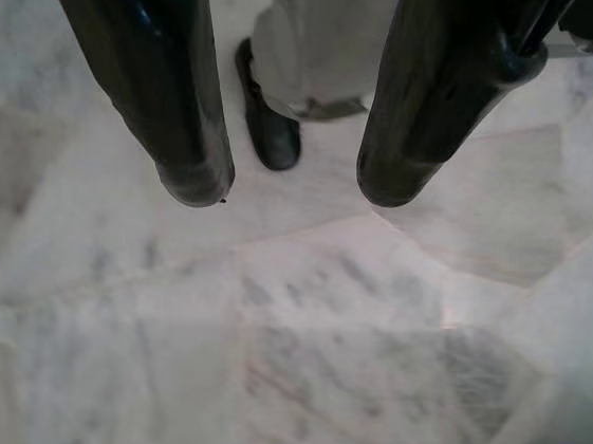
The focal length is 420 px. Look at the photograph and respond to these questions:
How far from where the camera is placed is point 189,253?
1.965 feet

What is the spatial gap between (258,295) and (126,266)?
19.2 centimetres

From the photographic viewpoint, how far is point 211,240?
23.73 inches

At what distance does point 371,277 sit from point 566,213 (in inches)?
13.55

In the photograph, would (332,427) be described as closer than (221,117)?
No

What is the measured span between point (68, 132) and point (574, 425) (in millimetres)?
967

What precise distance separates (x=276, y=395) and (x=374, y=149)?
1.973ft

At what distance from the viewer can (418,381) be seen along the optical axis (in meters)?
0.65

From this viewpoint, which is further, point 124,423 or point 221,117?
point 124,423

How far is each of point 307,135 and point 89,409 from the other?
500 millimetres

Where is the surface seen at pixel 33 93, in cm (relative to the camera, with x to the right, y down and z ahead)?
(-36.2, -17.7, 56.2)

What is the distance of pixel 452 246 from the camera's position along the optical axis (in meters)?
0.65

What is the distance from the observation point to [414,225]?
25.37 inches

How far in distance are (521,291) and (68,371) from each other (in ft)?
2.29

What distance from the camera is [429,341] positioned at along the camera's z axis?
2.141 feet

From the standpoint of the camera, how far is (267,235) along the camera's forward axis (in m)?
0.61

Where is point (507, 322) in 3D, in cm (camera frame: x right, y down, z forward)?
(34.0, 16.3, 67.6)

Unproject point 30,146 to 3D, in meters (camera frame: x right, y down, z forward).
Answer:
(-0.367, -0.104, 0.564)

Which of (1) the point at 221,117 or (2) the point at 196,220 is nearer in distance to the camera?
(1) the point at 221,117

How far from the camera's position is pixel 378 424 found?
0.64m

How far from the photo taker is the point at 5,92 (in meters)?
0.56
